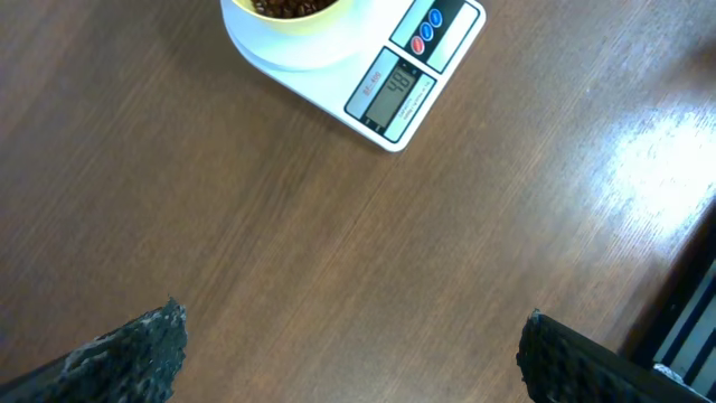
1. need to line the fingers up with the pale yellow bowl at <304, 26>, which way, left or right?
left
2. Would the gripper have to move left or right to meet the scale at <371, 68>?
right
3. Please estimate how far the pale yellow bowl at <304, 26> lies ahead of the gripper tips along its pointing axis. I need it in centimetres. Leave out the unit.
23.7
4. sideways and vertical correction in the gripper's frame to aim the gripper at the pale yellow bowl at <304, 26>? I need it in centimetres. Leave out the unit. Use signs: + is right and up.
(-4.1, 7.1)
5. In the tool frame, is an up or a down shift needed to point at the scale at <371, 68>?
up
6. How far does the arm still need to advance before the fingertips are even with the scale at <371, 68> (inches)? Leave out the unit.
10.3
